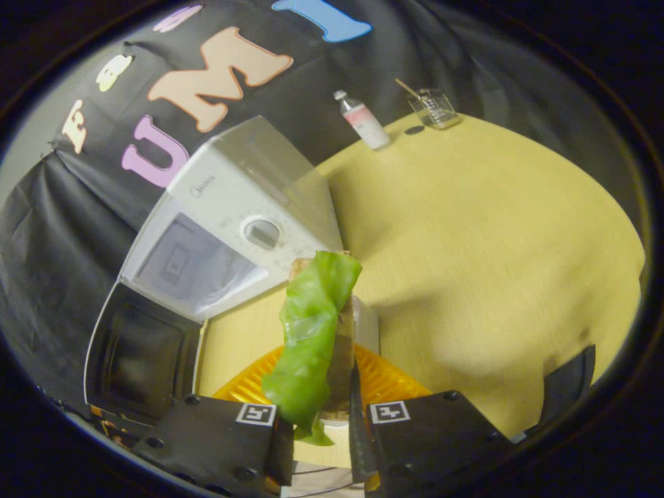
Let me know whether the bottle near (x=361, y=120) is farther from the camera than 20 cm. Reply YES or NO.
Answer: YES
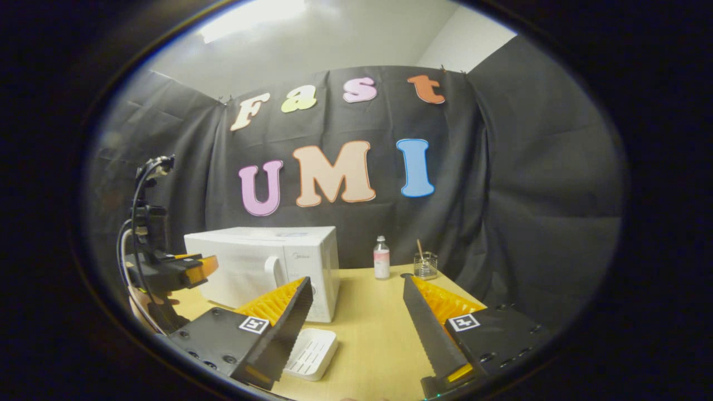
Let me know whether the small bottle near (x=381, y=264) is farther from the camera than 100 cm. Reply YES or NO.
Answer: NO
